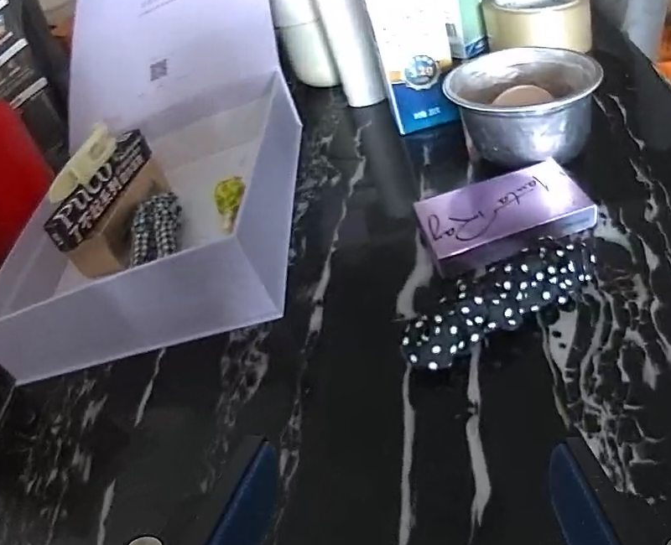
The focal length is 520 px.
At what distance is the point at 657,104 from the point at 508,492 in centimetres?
31.3

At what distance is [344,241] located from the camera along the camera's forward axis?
12.23 inches

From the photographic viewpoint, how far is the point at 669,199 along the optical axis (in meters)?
0.248

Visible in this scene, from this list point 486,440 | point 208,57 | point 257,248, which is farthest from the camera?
point 208,57

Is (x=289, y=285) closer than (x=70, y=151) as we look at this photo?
Yes

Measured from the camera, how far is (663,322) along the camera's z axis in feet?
0.649

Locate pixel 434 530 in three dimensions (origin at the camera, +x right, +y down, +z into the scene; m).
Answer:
(0.034, 0.096, 0.173)

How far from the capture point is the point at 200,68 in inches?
16.58

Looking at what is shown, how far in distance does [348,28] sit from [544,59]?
6.44 inches

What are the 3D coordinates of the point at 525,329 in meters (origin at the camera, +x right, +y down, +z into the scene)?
(0.086, 0.026, 0.222)

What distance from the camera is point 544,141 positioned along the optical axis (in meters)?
0.270

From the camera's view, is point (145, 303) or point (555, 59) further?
point (555, 59)

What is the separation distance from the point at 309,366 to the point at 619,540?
191 mm

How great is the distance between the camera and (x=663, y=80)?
343 mm

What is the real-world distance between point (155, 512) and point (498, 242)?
0.707 feet

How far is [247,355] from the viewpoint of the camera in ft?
0.885

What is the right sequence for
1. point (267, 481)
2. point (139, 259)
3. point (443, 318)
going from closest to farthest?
1. point (267, 481)
2. point (443, 318)
3. point (139, 259)

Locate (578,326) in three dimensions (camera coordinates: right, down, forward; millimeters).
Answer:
(109, 24, 214)

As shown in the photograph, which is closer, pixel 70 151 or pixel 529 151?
pixel 529 151

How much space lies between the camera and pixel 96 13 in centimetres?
46.5

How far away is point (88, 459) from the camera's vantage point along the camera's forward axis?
10.05 inches

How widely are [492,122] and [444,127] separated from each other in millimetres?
99

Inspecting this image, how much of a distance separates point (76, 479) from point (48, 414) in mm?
66
